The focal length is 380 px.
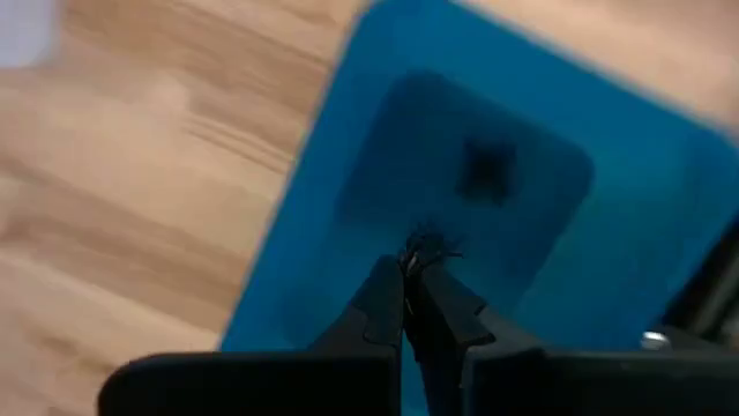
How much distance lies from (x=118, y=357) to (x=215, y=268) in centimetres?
9.1

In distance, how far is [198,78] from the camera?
0.606 feet

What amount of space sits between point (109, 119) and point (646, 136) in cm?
26.3

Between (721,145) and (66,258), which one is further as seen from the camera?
(66,258)

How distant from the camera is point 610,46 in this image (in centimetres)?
16.0

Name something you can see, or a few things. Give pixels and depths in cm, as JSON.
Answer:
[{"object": "teal bin", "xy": [345, 173], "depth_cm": 18.4}, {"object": "black spider trinket", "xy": [426, 245], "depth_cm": 18.6}]

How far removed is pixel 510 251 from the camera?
0.182 meters

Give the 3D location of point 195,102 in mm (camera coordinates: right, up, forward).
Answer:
(-91, 53, 187)

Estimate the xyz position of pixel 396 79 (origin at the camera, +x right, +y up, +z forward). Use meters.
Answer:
(0.009, 0.059, 0.173)

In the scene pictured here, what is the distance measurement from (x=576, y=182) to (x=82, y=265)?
27.0 cm

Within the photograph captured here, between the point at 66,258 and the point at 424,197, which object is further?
the point at 66,258

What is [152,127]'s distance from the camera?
0.632 ft

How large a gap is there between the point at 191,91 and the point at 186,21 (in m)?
0.033

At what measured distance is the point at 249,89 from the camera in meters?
0.183

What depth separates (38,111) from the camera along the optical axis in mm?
198

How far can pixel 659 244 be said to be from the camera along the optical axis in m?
0.173

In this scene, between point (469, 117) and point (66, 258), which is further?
point (66, 258)

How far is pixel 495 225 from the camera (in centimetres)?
18.1
